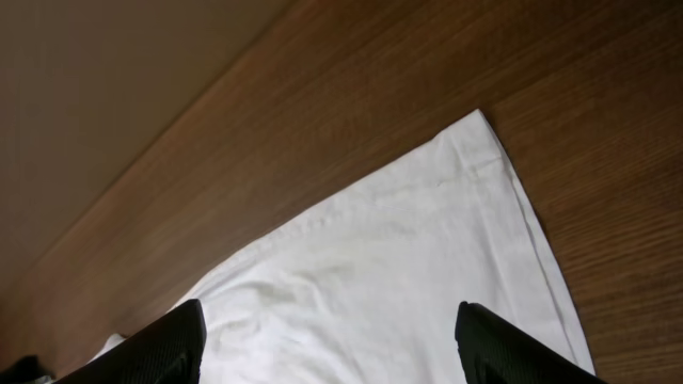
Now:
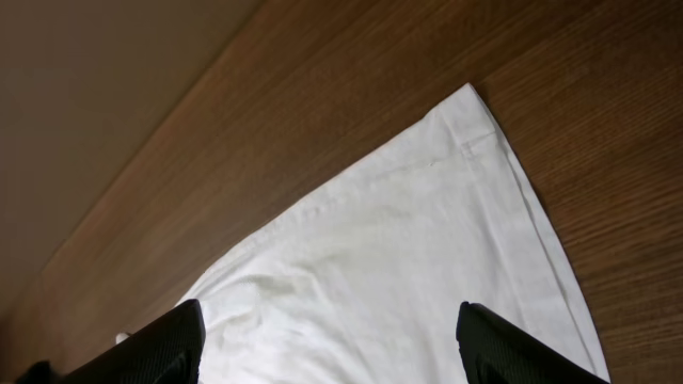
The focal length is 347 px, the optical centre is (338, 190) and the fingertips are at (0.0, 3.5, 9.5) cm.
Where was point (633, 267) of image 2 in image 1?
[629, 296]
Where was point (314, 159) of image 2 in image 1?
[322, 171]
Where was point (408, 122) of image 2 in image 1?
[417, 142]
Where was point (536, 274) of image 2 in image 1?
[535, 298]
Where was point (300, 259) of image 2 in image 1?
[302, 269]
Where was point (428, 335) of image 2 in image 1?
[426, 351]
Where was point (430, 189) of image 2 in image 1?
[435, 208]
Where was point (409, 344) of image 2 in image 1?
[407, 359]
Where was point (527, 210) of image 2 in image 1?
[529, 235]
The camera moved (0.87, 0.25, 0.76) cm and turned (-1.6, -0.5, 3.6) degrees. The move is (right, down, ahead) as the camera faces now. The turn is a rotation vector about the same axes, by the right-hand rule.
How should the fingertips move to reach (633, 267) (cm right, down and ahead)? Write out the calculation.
In image 1: (629, 296)
Lens distortion: small
With the camera's turn undone = (629, 296) rotated by (1.6, 0.5, -3.6) degrees = (638, 268)
Parallax in x = 638 - 633 = 5 px, too small to triangulate
Estimated depth ~ 18.5 cm
Right of the camera ~ 15.9 cm
Down from the camera ~ 4.1 cm
Offset = (right, down, depth) - fingertips = (15.9, 4.1, 18.5) - (0.0, 3.5, 9.5) = (15.9, 0.6, 9.0) cm
Is that point where the fingertips would close? no
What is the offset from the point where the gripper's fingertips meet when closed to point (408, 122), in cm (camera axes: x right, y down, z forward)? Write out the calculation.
In image 1: (417, 142)
Lens distortion: small
With the camera's turn undone = (417, 142) rotated by (1.6, 0.5, -3.6) degrees = (417, 127)
Parallax in x = 417 - 408 = 9 px, too small to triangulate
Estimated depth ~ 27.3 cm
Right of the camera = (x - centre x) * depth / focal length = (408 - 338) * 27.3 / 347 = 5.5 cm
Down from the camera = (y - centre y) * depth / focal length = (122 - 190) * 27.3 / 347 = -5.3 cm
Offset = (right, down, depth) - fingertips = (5.5, -5.3, 27.3) - (0.0, 3.5, 9.5) = (5.5, -8.8, 17.8) cm
Is that point where the fingertips would close? no
